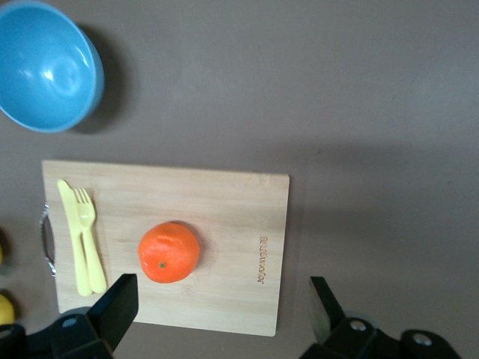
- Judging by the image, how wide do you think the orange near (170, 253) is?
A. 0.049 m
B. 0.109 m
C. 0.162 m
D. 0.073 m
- D. 0.073 m
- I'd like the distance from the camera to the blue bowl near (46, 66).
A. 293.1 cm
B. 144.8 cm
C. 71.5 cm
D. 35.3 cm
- D. 35.3 cm
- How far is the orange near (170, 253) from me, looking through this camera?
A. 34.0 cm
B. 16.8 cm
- A. 34.0 cm
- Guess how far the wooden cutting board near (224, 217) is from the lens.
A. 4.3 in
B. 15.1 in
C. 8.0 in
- B. 15.1 in
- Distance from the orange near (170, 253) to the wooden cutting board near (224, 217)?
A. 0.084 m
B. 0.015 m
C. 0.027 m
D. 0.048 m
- A. 0.084 m
